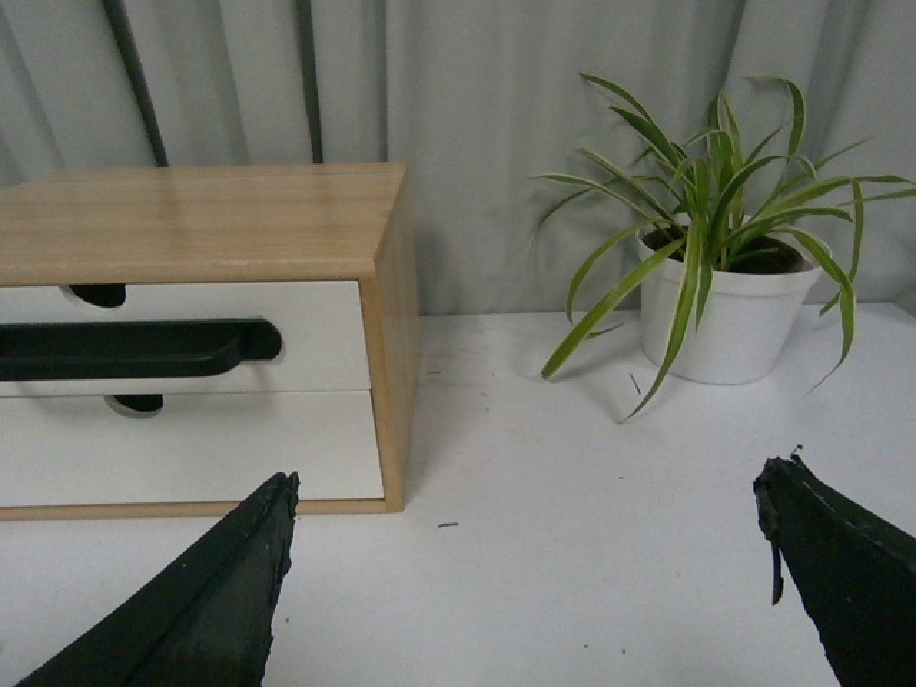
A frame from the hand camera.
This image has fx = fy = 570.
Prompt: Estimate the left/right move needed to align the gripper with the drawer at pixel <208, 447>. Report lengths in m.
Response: left: 0.182m

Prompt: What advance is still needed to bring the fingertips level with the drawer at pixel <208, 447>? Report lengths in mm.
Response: approximately 230mm

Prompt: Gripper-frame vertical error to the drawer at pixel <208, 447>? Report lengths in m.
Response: down: 0.185m

